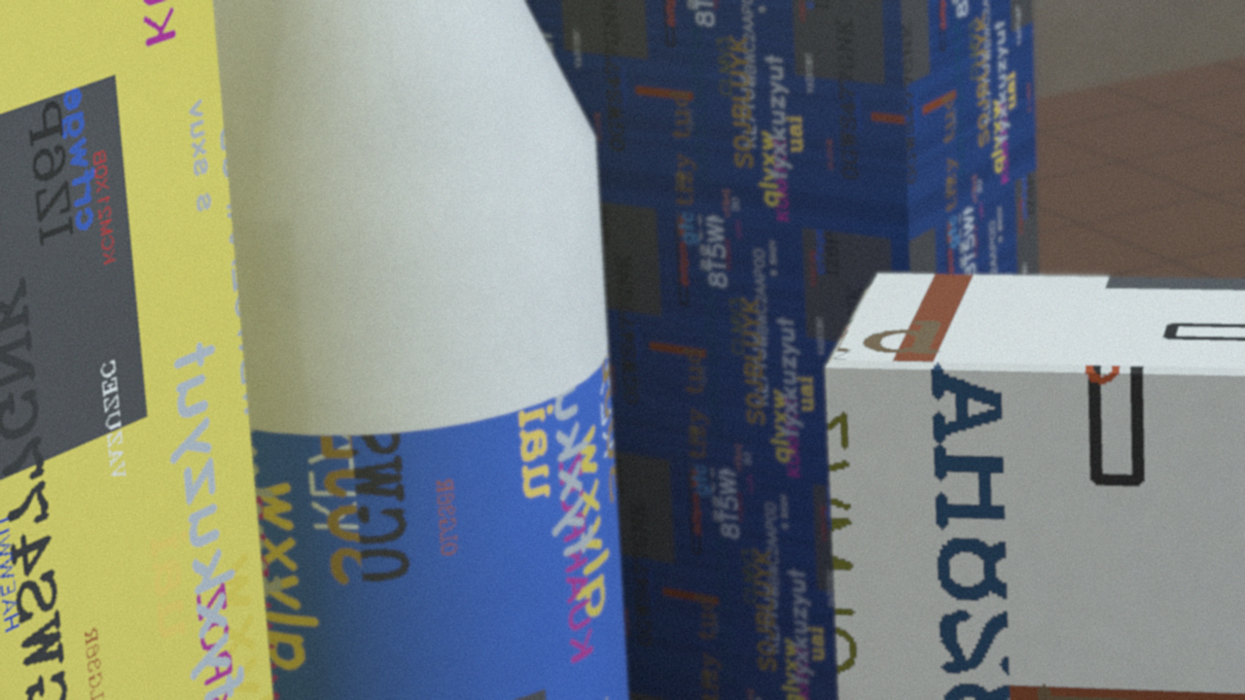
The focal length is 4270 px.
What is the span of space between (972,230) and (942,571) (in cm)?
22.2

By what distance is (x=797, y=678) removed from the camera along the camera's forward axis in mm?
817

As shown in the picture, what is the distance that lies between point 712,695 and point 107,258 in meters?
0.296

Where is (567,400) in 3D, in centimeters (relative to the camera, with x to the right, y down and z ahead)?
(-0.9, 0.8, 70.1)

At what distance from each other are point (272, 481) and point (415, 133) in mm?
62

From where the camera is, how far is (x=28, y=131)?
1.777 ft

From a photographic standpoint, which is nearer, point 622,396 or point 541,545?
point 541,545

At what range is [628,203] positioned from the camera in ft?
2.640

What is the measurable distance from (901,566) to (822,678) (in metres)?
0.236

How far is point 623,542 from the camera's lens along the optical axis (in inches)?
32.66

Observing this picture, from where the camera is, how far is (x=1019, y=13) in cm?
79.9

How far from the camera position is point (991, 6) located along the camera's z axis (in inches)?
31.06

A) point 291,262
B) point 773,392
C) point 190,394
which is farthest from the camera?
point 773,392

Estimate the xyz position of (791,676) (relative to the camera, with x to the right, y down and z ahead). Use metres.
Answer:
(0.032, 0.062, 0.817)

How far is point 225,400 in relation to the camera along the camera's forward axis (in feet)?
1.903

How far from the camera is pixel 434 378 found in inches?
26.93

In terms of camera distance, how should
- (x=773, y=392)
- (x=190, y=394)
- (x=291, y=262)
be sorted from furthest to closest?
(x=773, y=392)
(x=291, y=262)
(x=190, y=394)

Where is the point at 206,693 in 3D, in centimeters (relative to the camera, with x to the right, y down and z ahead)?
(-5.7, 4.7, 58.6)

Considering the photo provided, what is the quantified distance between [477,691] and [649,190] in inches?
5.29

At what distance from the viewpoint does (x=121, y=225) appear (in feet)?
1.831

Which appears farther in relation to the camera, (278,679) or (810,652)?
(810,652)
